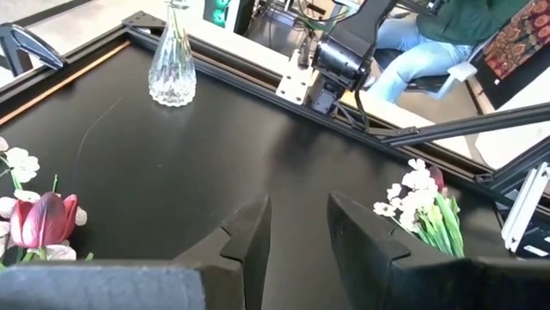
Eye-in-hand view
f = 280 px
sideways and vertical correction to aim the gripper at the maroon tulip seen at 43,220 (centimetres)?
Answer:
left: 20.6 cm, down: 7.3 cm
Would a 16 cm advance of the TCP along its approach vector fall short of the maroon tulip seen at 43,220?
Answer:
nope
